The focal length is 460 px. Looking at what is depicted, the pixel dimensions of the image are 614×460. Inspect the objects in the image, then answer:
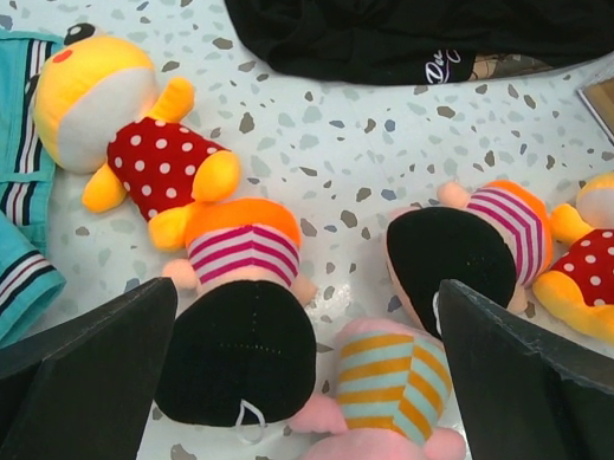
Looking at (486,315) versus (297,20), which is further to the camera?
(297,20)

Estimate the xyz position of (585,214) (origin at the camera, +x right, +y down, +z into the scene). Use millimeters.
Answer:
(269, -15, 429)

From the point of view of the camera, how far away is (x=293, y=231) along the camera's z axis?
370 mm

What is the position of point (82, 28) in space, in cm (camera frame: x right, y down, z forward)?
(-18.9, -16.9, 39.0)

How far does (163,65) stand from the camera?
1.531 feet

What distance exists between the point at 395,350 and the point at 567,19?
46.8cm

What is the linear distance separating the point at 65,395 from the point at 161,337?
50mm

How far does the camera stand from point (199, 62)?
47.4 cm

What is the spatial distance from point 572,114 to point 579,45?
0.301 ft

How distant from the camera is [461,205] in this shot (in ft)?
1.29

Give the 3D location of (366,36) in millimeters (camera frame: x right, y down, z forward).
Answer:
(65, -212, 493)

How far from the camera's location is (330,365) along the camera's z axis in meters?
0.38

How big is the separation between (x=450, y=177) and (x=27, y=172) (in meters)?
0.39

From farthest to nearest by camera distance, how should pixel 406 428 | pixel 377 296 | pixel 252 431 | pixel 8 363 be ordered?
pixel 377 296 > pixel 252 431 > pixel 406 428 > pixel 8 363

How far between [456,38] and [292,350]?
40.0 centimetres

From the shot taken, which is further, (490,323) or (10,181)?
(10,181)

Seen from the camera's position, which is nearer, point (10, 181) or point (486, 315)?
point (486, 315)

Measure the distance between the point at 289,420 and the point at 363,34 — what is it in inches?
15.40

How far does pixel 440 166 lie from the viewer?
471 mm

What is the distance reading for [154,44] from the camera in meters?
0.47

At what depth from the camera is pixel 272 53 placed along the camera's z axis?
46.5cm

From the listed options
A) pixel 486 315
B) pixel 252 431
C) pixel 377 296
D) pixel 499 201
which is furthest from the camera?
pixel 377 296

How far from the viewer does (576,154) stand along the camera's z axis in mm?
504
